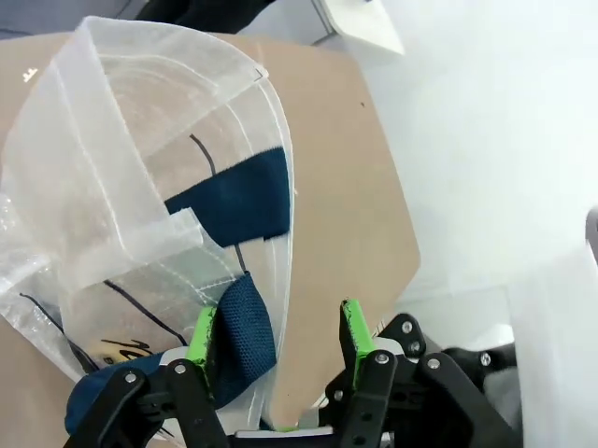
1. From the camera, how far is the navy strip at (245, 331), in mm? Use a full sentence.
The range from the camera to the navy strip at (245, 331) is 134 mm.
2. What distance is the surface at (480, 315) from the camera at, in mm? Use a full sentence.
The distance between the lens and the surface at (480, 315) is 1270 mm.
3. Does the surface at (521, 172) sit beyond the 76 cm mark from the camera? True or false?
True
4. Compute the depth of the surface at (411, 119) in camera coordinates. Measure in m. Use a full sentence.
The estimated depth of the surface at (411, 119) from the camera is 1.303 m.
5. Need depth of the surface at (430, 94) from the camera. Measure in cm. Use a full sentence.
The surface at (430, 94) sits 122.2 cm from the camera.
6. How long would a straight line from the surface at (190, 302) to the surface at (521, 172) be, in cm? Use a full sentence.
The distance of the surface at (190, 302) from the surface at (521, 172) is about 128.8 cm.
